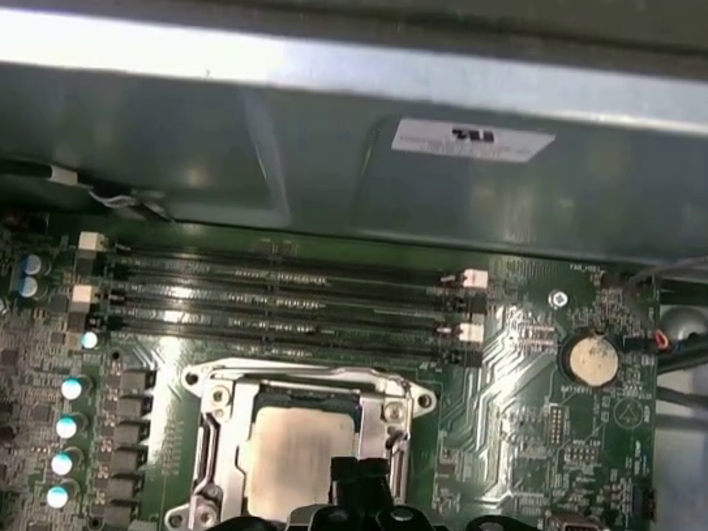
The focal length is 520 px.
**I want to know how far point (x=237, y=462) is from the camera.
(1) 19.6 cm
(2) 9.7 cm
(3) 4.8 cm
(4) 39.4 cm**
(1)

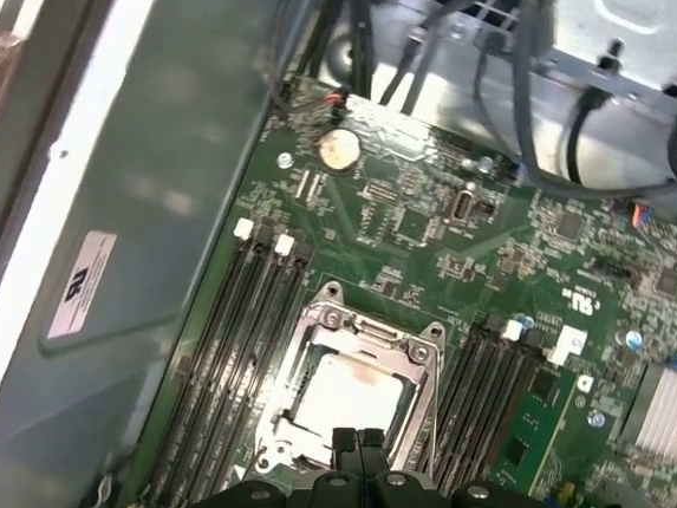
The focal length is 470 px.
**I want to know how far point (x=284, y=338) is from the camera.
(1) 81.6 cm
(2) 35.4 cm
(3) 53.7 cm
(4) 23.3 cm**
(4)

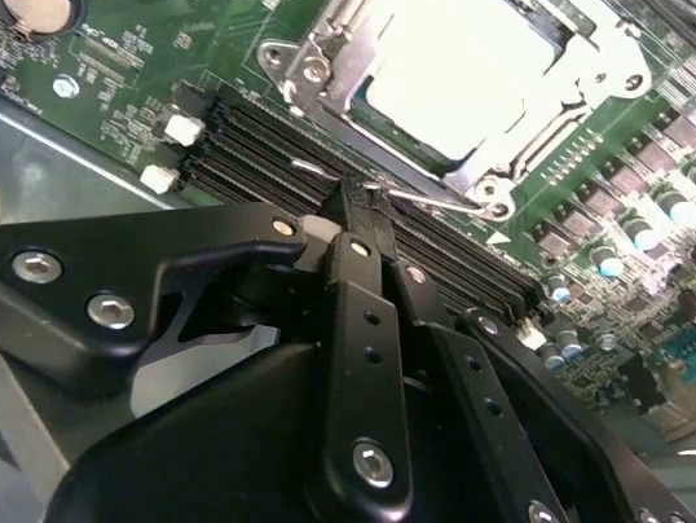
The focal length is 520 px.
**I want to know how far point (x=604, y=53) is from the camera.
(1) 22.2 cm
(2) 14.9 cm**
(2)

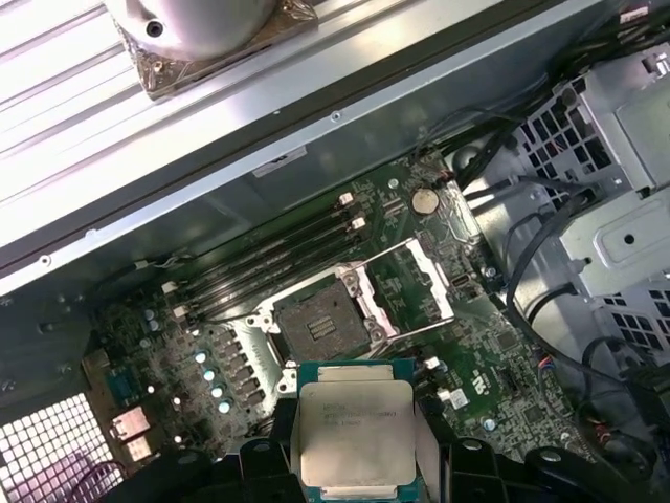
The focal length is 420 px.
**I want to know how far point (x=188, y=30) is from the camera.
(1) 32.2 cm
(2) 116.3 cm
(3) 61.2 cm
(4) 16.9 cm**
(1)

